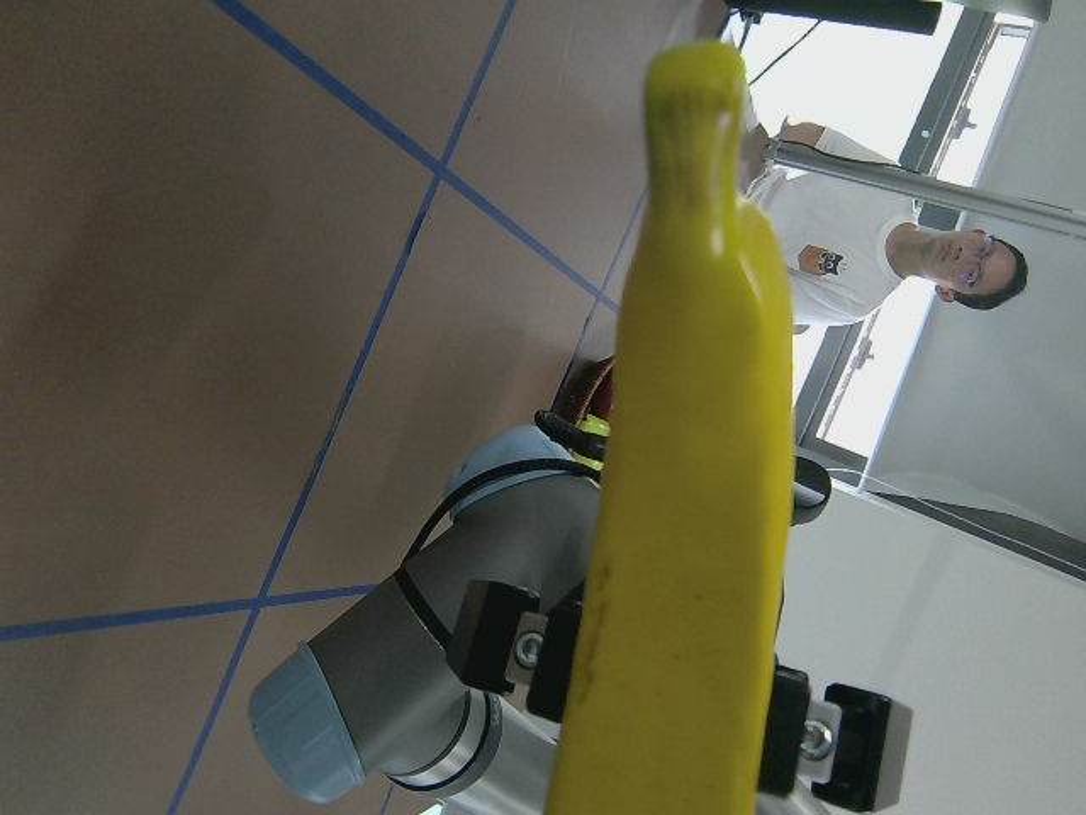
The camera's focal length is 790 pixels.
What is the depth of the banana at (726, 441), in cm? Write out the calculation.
Actual size ≈ 2.7 cm
Opposite edges: (612, 425), (790, 450)
Size in the image = √((790 − 612)² + (450 − 425)²) = 180 px
Distance from the camera = focal length × actual size / size in the image = 790 × 2.7 / 180 = 11.8 cm
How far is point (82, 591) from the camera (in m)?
0.512
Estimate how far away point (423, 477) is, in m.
0.815
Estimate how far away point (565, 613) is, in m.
0.164
